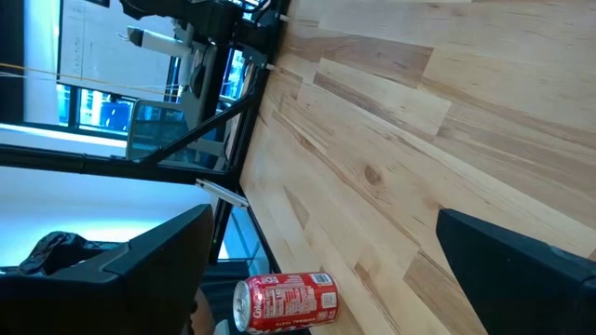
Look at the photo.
1. How far does the hand need to go straight ahead to be even with the red can at (x=284, y=302)?
Approx. 6.9 in
2. In which direction and by how much should the end effector translate sideways to align with the red can at (x=284, y=302)?
Left: 1.3 in
3. From what the wrist cam shows, up or down to be dead-on the red can at (x=284, y=302)?
Down
